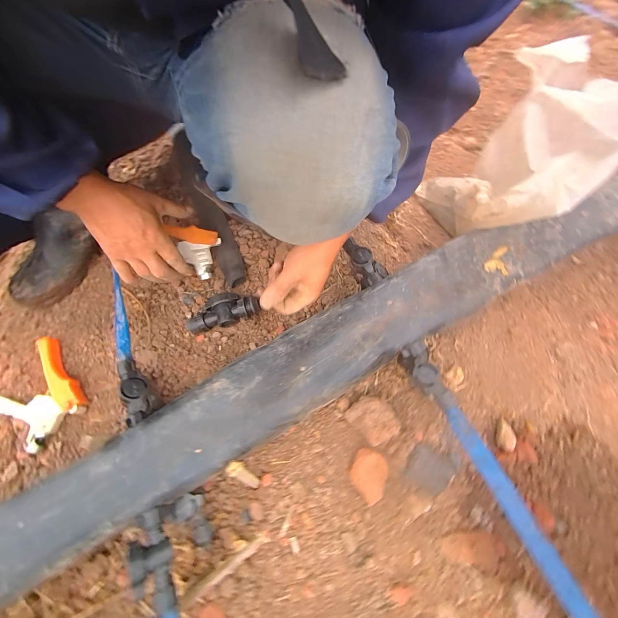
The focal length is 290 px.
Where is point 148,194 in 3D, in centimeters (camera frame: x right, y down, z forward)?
(-21.5, -15.3, 38.2)

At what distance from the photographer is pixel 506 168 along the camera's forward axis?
515 mm

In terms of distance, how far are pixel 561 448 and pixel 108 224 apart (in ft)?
2.261

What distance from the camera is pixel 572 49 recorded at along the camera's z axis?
46.0 centimetres

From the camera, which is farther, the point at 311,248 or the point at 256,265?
the point at 256,265

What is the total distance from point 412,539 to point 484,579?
0.083 metres

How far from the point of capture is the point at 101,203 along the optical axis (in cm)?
33.8

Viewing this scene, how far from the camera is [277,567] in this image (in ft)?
1.081

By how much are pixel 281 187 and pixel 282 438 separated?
0.342 m

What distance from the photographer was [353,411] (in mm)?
381

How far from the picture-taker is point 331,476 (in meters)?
0.366

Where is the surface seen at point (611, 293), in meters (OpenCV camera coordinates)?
(0.587, -0.030, 0.554)

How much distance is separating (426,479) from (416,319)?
0.200m

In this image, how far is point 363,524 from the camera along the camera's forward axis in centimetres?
34.8

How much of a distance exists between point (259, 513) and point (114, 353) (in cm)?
31.7

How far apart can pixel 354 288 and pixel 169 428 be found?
315mm

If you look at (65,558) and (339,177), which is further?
(65,558)

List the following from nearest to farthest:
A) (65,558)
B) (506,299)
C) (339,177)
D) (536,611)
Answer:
(339,177), (65,558), (536,611), (506,299)

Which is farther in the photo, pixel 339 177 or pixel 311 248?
pixel 311 248

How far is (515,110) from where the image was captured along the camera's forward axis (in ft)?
1.638

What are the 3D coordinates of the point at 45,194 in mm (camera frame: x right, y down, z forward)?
(-270, -117, 293)

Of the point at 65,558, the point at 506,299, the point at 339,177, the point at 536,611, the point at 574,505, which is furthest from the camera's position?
the point at 506,299

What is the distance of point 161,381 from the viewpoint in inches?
16.54
